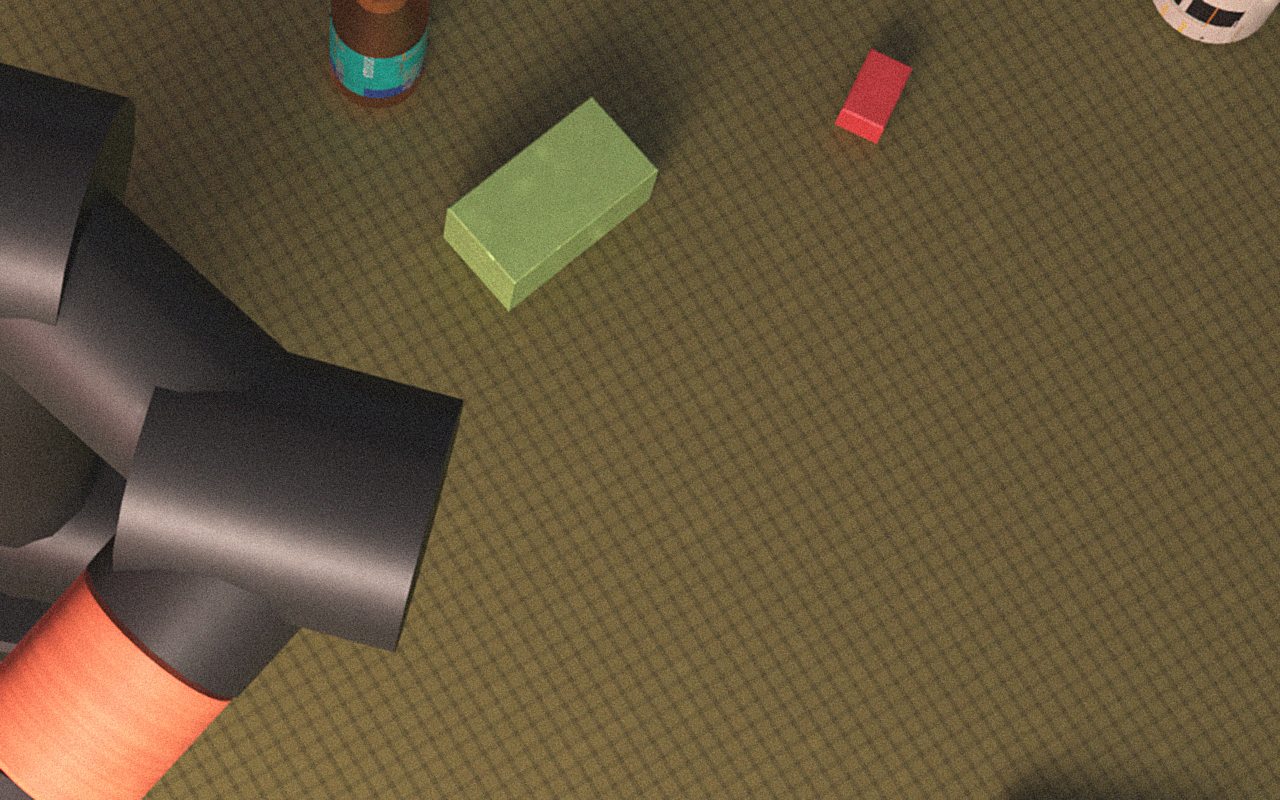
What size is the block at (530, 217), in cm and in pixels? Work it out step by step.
Actual size ≈ 10.6 cm
Edge pixels: (469, 266), (629, 139)
Size in pixels = √((629 - 469)² + (266 - 139)²) = 204 px
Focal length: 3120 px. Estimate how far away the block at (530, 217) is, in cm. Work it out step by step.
Depth = focal length × actual size / size in pixels = 3120 × 10.6 / 204 = 162.1 cm
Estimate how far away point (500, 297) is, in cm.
162.7
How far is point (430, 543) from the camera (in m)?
1.593
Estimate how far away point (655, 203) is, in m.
1.658
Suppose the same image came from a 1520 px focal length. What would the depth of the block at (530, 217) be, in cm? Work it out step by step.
Depth = focal length × actual size / size in pixels = 1520 × 10.6 / 204 = 79.0 cm
